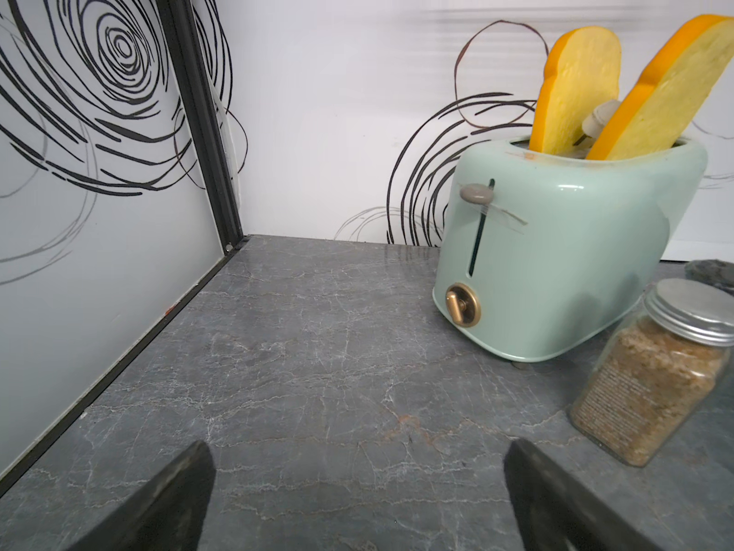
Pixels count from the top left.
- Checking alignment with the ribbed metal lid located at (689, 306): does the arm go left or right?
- Right, judging by the image.
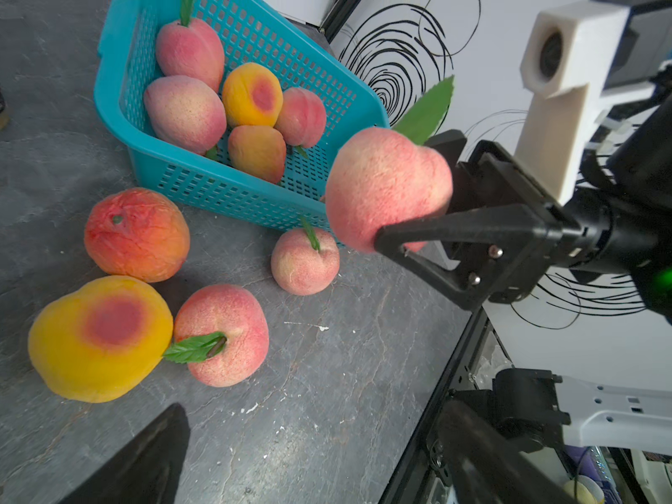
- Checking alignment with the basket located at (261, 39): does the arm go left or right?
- Left, judging by the image.
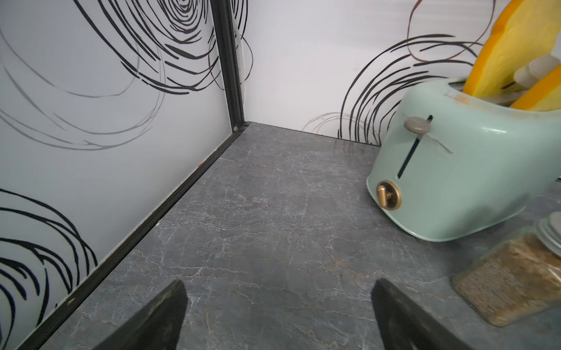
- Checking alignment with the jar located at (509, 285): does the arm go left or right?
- Right, judging by the image.
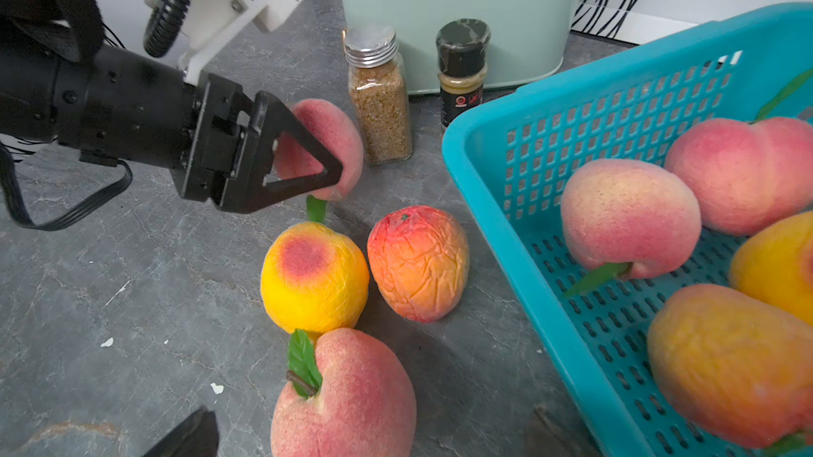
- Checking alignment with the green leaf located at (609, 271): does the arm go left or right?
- Right, judging by the image.
